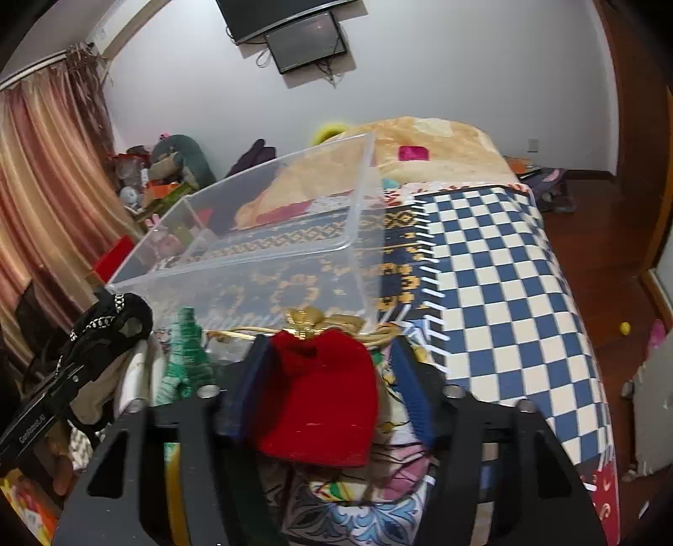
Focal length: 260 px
Between the red velvet pouch located at x=320, y=393 and the spot at pixel x=358, y=306, the one lying at greater depth is the spot at pixel x=358, y=306.
The Euclidean distance from the spot at pixel x=284, y=139 to the spot at pixel x=165, y=279 measures 61.7in.
The picture puts the spot at pixel x=176, y=382 at a depth of 4.3in.
The spot at pixel x=454, y=423 appears at a camera distance of 2.4in.
The spot at pixel x=413, y=107 lies at roughly 46.4in from the camera.
Looking through the camera, the spot at pixel x=284, y=139 is about 56.8in away.
In this image, the depth of the spot at pixel x=165, y=279 is roughly 5.9in.
